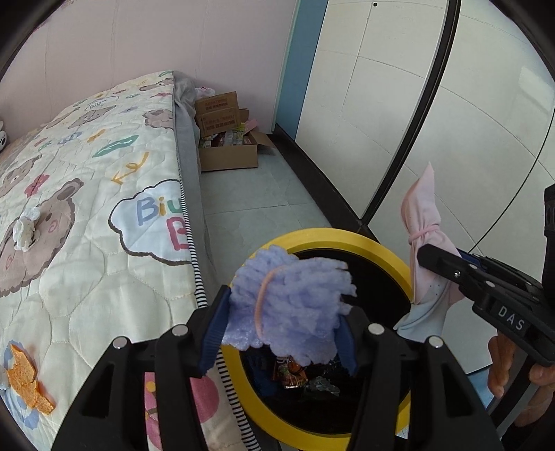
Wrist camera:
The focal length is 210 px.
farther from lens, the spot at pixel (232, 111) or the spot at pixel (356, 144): The spot at pixel (232, 111)
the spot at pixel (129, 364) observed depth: 0.051 m
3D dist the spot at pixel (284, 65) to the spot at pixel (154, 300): 1.626 m
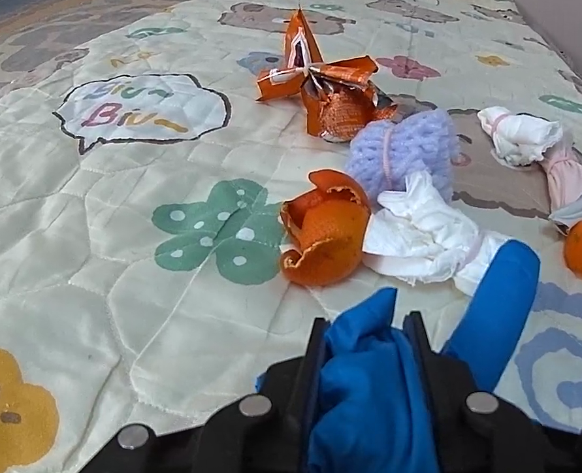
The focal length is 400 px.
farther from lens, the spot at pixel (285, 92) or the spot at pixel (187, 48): The spot at pixel (187, 48)
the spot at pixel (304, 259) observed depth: 0.181 m
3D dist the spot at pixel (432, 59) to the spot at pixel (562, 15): 1.202 m
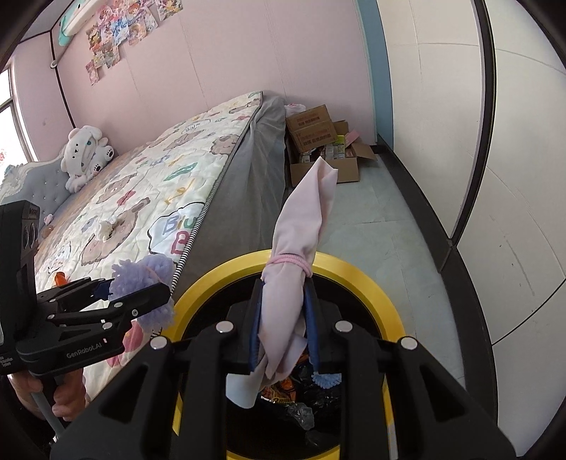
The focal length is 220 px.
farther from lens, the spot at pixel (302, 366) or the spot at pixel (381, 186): The spot at pixel (381, 186)
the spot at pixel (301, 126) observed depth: 1.239 m
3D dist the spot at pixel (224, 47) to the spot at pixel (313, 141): 0.963 m
